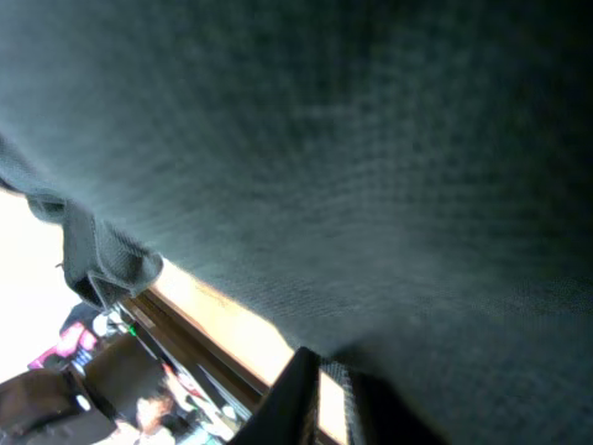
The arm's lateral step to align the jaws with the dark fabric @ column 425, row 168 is 1.3 centimeters right.
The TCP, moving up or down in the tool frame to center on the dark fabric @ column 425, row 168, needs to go 5.6 centimeters up.
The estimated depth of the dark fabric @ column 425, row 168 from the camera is 5.2 centimeters.
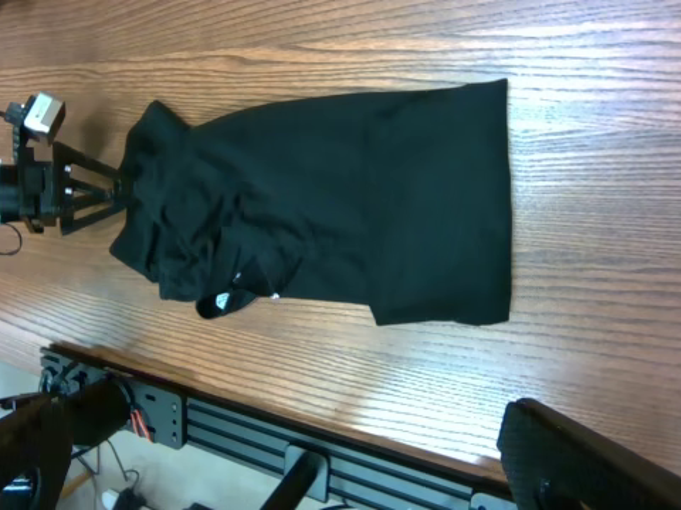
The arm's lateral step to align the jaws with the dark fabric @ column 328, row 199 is 3.5 centimeters right.
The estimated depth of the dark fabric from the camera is 40.3 centimeters.
